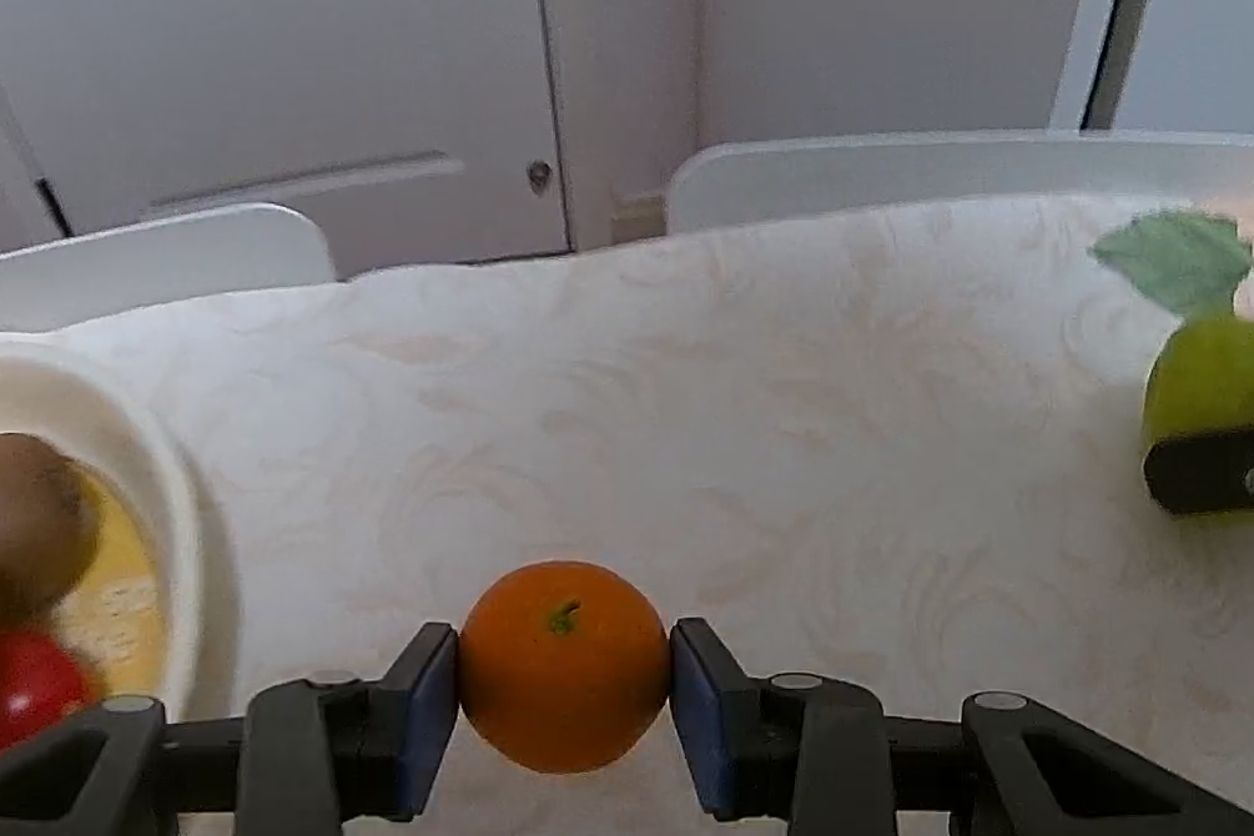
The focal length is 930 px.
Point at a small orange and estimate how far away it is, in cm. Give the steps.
Location: (560, 649)
Edges: (563, 562), (563, 772)
Size in the image = 772 − 562 = 210 px
Physical size ≈ 3.4 cm
Depth = focal length × physical size / size in the image = 930 × 3.4 / 210 = 15.1 cm
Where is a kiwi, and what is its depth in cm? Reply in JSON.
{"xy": [33, 525], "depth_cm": 19.9}
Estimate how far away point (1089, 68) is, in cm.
31.7
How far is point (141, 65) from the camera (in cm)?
106.4
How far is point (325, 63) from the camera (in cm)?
110.8
